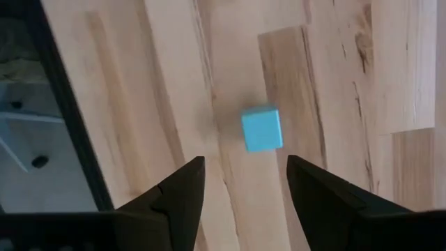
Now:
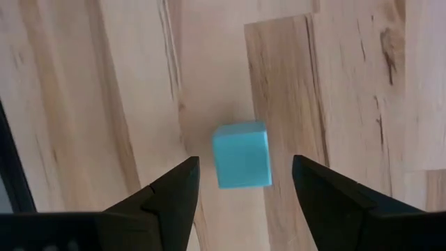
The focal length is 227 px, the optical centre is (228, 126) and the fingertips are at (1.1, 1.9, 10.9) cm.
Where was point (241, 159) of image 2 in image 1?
[261, 130]
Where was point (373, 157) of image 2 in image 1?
[354, 125]
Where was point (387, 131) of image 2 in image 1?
[363, 106]
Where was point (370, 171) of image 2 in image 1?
[352, 135]
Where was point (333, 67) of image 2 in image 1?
[323, 63]
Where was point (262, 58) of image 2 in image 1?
[271, 59]
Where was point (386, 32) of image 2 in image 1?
[359, 36]
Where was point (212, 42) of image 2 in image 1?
[234, 48]
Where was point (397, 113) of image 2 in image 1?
[370, 93]
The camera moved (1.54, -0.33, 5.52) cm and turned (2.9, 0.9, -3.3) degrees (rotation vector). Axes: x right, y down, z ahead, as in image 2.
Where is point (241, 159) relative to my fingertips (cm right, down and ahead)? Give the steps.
Same point in image 1: (261, 130)
Lens distortion: small
Without the rotation = (261, 130) rotated by (-2.9, -0.9, 3.3) degrees = (257, 143)
Shift in x = 257 - 241 = 16 px
Pixels from centre = 257 - 228 = 29 px
Depth = (focal length * move right - pixels from centre * move ahead) / shift = (227 * 1.54 - 29 * 5.52) / 16 = (349.58 - 160.08) / 16 = 189.5 / 16 = 11.8 cm
Right of the camera = (x - centre x) * depth / focal length = (241 - 228) * 11.8 / 227 = 0.7 cm
Down from the camera = (y - centre y) * depth / focal length = (159 - 126) * 11.8 / 227 = 1.7 cm
From the fingertips = (right, down, depth) - fingertips = (0.7, 1.7, 11.8) - (1.1, 1.9, 10.9) = (-0.4, -0.2, 0.9) cm
Between the fingers? maybe
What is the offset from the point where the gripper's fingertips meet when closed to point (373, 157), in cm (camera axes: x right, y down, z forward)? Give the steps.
Same point in image 1: (354, 125)
Lens distortion: small
Without the rotation = (354, 125) rotated by (-2.9, -0.9, 3.3) degrees = (349, 144)
Shift in x = 349 - 373 = -24 px
Pixels from centre = 349 - 228 = 121 px
Depth = (focal length * move right - pixels from centre * move ahead) / shift = (227 * 1.54 - 121 * 5.52) / (-24) = (349.58 - 667.92) / (-24) = -318.34 / (-24) = 13.3 cm
Right of the camera = (x - centre x) * depth / focal length = (373 - 228) * 13.3 / 227 = 8.5 cm
Down from the camera = (y - centre y) * depth / focal length = (157 - 126) * 13.3 / 227 = 1.8 cm
From the fingertips = (right, down, depth) - fingertips = (8.5, 1.8, 13.3) - (1.1, 1.9, 10.9) = (7.4, -0.1, 2.4) cm
Between the fingers? no
